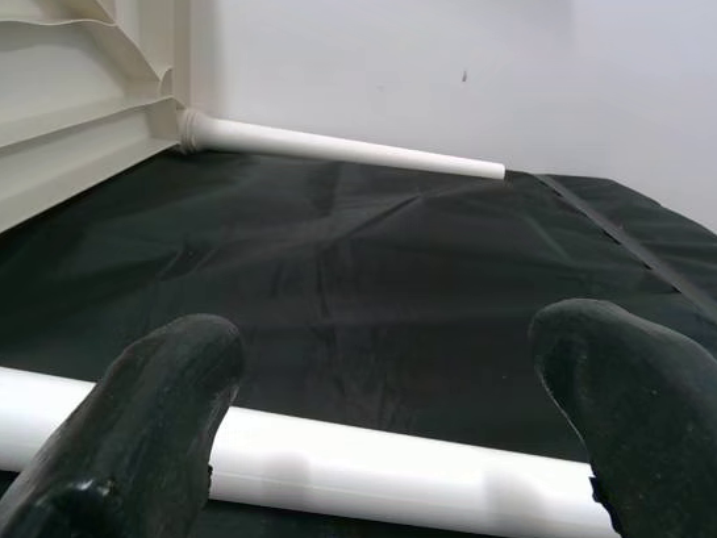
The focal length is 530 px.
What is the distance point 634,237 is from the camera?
0.478 metres

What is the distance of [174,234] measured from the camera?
1.176ft

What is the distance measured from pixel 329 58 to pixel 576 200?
0.328 meters

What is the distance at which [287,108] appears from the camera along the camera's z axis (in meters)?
0.655

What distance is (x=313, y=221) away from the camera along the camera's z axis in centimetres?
41.5

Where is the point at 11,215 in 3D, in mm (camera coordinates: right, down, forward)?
(-223, -35, 334)

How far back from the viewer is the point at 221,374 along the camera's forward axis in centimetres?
8.8

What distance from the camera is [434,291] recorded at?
324mm

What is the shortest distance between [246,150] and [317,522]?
0.538 m

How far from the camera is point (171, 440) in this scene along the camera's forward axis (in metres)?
0.067

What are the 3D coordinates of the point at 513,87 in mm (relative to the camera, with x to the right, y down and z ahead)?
(189, -222, 655)

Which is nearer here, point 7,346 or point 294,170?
point 7,346

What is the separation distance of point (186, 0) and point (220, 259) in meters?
0.417

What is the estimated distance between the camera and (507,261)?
1.258ft

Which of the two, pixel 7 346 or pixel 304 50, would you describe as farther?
pixel 304 50

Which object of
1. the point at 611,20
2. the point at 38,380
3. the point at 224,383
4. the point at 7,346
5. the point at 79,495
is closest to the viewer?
the point at 79,495

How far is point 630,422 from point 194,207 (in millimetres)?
385

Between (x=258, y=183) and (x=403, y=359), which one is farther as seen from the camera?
(x=258, y=183)

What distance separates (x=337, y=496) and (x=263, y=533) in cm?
2.5

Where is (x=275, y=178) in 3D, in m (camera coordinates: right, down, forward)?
(-0.083, -0.090, 0.526)

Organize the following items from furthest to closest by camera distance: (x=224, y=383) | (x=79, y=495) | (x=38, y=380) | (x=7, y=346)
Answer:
(x=7, y=346) → (x=38, y=380) → (x=224, y=383) → (x=79, y=495)

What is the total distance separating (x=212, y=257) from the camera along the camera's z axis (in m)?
0.332

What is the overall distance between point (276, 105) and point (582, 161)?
0.395 m
